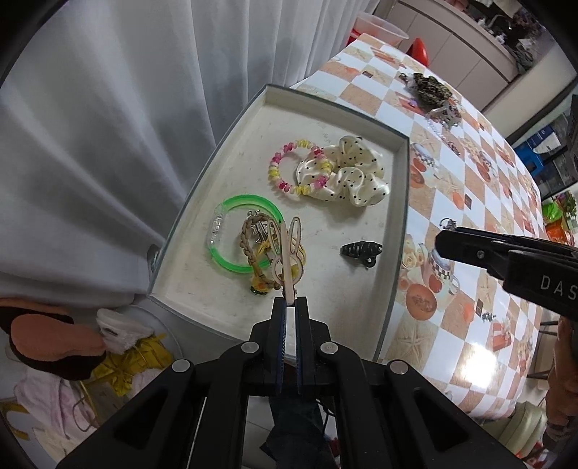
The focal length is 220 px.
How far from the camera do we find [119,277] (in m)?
0.50

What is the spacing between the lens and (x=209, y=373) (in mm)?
66

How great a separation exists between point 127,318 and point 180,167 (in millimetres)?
491

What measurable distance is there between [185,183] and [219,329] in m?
0.61

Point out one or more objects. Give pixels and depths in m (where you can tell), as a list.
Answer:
- braided tan cord (253, 249)
- green bangle (240, 231)
- flat pale-pink hair clip (287, 258): 0.131 m
- shallow grey tray (399, 231): 0.218 m
- cream polka-dot scrunchie (347, 173): 0.213 m
- pink-and-yellow coil tie (294, 168)

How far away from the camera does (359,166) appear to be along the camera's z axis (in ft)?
0.69

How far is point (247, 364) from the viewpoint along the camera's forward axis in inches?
2.75

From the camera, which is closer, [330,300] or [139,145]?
[330,300]

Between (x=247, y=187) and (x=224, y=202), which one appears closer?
(x=224, y=202)

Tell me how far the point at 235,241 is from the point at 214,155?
92mm

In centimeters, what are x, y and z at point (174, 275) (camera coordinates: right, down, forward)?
(-11.6, 2.9, 20.0)

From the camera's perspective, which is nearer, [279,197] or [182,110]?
[279,197]

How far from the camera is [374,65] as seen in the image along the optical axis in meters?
0.35

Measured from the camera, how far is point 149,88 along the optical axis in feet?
0.97

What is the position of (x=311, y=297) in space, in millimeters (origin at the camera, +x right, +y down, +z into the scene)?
(20, 49, 212)

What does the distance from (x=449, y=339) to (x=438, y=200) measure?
0.20m

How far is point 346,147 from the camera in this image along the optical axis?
0.22 metres

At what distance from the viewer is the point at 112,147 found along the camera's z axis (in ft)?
0.88
